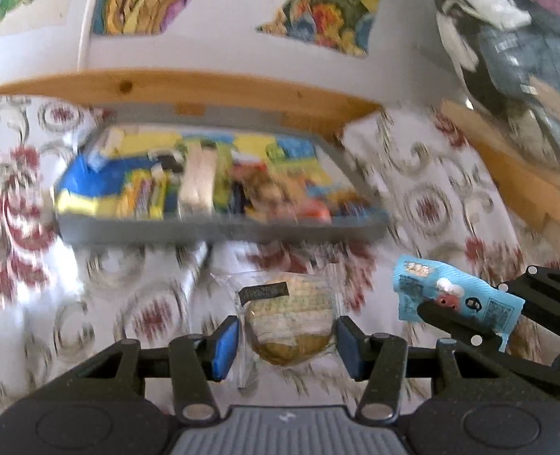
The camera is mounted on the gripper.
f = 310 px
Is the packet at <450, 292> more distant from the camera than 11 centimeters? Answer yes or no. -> Yes
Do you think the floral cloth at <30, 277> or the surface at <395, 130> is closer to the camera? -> The floral cloth at <30, 277>
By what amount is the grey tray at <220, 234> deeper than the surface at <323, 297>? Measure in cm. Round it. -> ~13 centimeters
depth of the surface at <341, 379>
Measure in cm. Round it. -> ~24 centimeters
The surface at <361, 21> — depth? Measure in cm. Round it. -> ~51 centimeters
